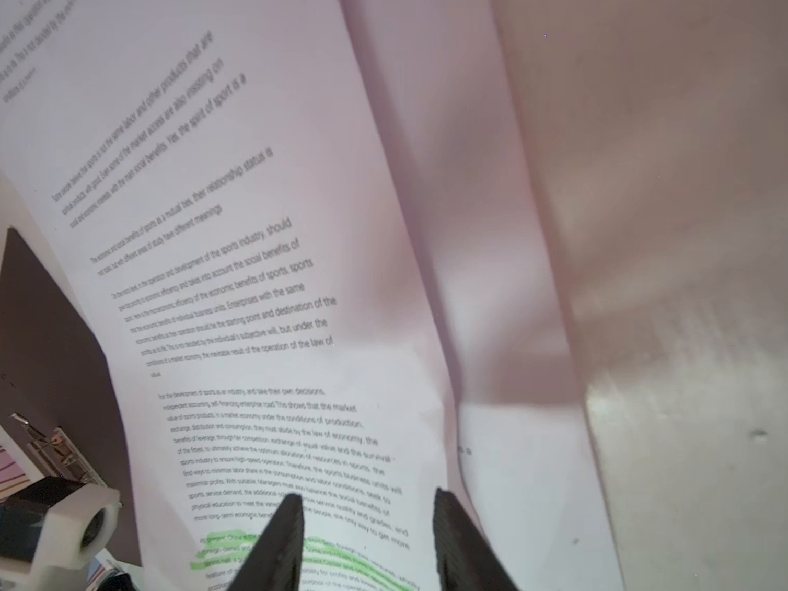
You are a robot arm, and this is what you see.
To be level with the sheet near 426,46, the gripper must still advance 30 millimeters.
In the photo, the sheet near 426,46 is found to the right of the gripper.
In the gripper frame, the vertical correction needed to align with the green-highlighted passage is 114 millimeters down.
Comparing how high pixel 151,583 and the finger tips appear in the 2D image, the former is lower.
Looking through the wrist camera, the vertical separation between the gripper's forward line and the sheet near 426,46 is 101 millimeters up.
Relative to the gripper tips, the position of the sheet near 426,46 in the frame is higher.
